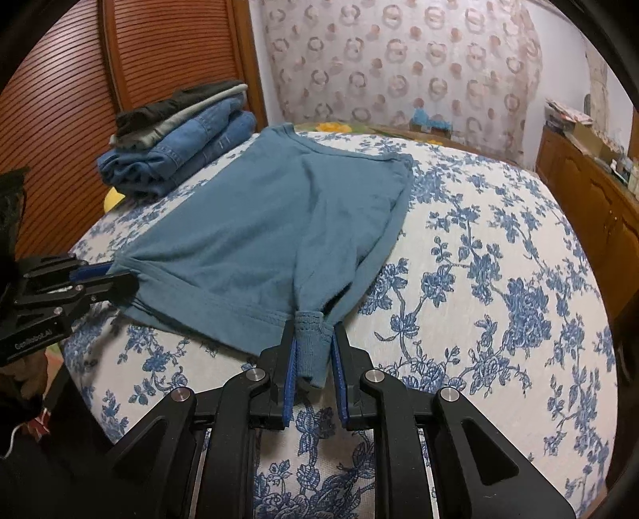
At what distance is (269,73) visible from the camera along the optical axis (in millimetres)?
1693

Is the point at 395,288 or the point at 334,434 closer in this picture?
the point at 334,434

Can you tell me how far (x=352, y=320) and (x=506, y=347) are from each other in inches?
4.00

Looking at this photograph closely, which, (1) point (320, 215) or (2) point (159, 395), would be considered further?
(1) point (320, 215)

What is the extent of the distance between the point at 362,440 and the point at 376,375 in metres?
0.051

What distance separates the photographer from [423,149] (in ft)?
1.014

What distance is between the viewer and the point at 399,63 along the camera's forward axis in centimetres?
130.2

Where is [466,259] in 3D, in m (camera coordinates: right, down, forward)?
(0.117, -0.004, 0.162)

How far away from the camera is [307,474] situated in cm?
8.4

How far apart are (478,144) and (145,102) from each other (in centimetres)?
213.3

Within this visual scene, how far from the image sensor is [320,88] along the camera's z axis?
1.691 meters

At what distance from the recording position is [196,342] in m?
0.139

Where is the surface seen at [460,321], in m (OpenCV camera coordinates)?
(0.091, 0.035, 0.129)

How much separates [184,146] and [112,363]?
0.923 feet

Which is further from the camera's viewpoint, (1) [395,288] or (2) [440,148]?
(2) [440,148]

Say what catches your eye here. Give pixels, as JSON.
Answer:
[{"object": "slatted wooden doors", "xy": [72, 100]}]

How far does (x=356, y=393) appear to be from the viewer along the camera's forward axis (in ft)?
0.229

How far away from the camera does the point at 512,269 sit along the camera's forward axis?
148mm
